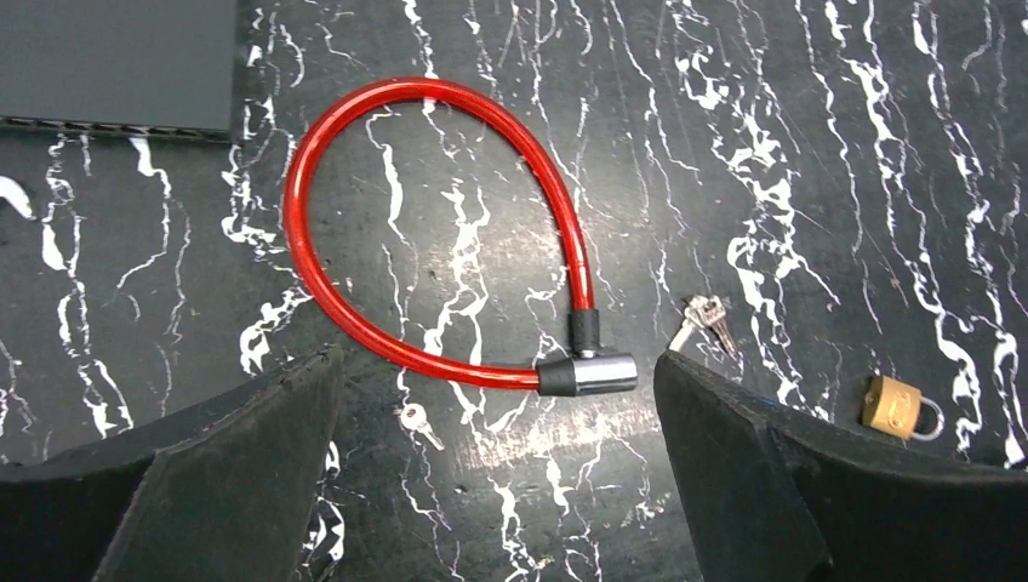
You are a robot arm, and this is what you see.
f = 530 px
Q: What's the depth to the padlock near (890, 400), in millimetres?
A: 355 mm.
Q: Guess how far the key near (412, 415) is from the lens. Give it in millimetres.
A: 322 mm.
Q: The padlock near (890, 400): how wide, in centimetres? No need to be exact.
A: 4 cm.
